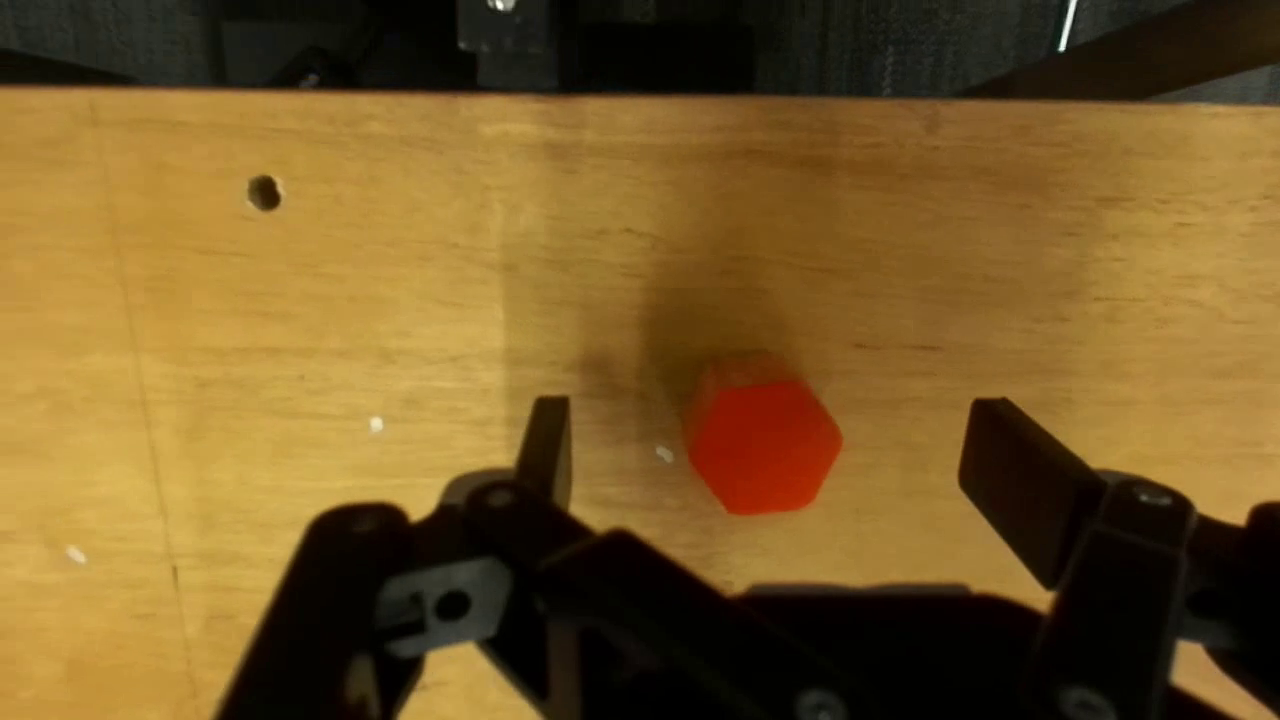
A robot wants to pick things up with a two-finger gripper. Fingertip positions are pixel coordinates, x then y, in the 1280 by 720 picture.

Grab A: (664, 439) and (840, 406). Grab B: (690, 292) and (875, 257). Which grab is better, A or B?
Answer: A

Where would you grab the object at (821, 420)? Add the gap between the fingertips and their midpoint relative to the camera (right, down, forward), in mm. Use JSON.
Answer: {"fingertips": [[657, 465], [848, 371]], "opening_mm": 59, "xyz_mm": [30, 15, 206]}

